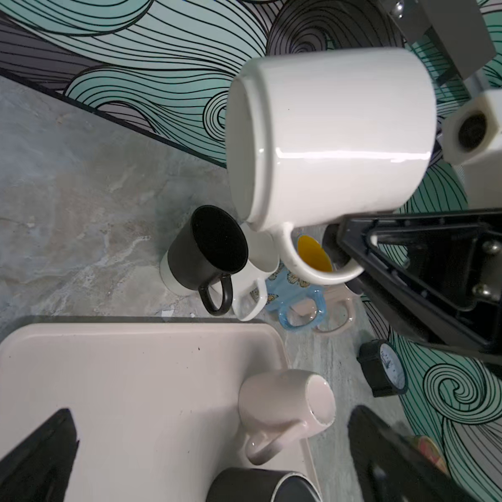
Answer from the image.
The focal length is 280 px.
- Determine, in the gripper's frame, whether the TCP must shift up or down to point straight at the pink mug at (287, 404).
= Down.
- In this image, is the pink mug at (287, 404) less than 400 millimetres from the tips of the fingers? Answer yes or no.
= Yes.
